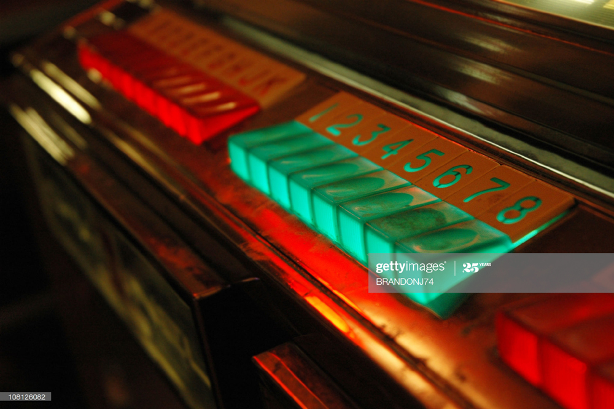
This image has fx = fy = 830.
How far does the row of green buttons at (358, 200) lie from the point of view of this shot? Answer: about 23.1 cm
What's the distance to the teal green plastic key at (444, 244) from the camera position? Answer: about 21.1 cm
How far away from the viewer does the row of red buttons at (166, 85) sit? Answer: about 32.1 cm
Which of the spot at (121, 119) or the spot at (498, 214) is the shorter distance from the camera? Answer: the spot at (498, 214)
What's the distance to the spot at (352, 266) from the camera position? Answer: about 22.8 cm
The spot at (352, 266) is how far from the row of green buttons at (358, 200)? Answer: about 1.9 cm
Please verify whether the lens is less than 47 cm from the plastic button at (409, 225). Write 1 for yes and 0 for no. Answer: 1
